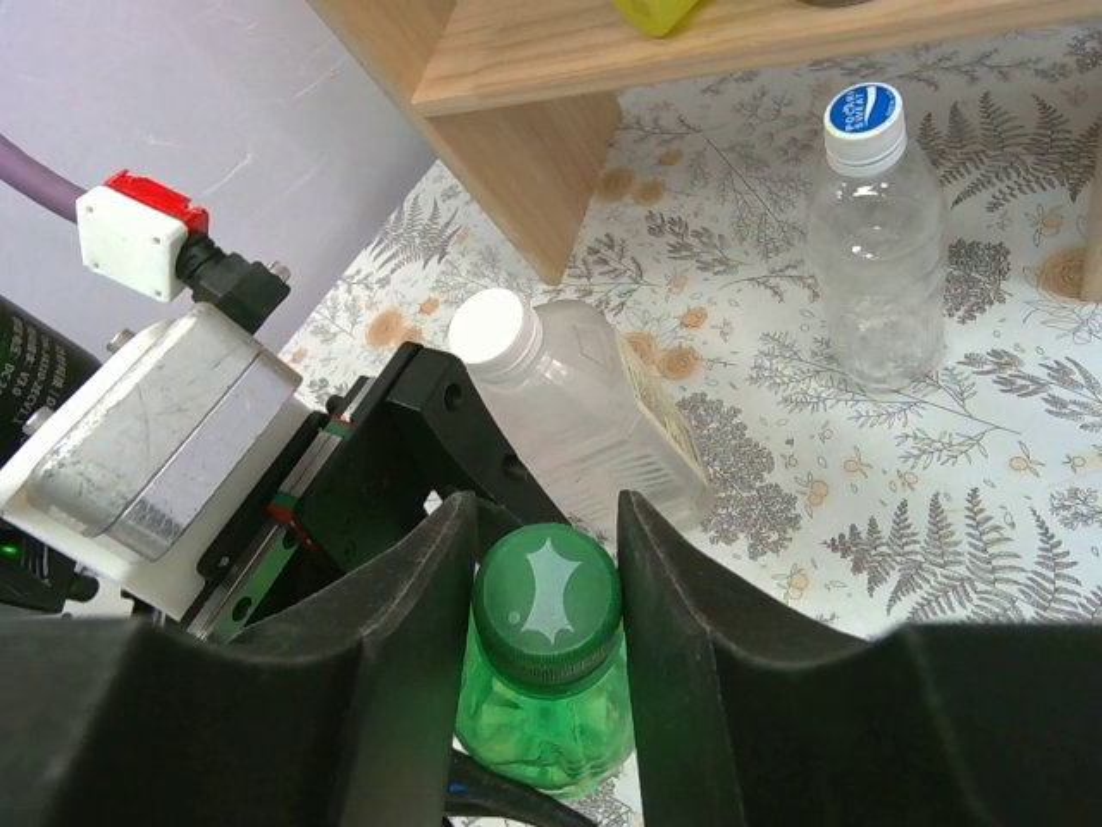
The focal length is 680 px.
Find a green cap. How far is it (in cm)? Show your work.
Pixel: (548, 603)
Edge pixels: (546, 524), (546, 686)
Size in pixels = 686 - 524 = 162 px
Actual size ≈ 3.0 cm
Distance from the camera = focal length × actual size / size in pixels = 680 × 3.0 / 162 = 12.6 cm
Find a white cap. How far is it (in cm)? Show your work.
Pixel: (866, 124)
Edge pixels: (859, 84), (869, 175)
Size in pixels = √((869 - 859)² + (175 - 84)²) = 92 px
Actual size ≈ 3.6 cm
Distance from the camera = focal length × actual size / size in pixels = 680 × 3.6 / 92 = 26.6 cm
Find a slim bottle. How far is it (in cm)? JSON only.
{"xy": [879, 214], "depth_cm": 29.5}
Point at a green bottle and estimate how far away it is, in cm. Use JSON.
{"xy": [563, 662], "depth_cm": 12.5}
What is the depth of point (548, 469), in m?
0.342
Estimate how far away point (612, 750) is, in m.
0.177
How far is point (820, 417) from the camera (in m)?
0.445
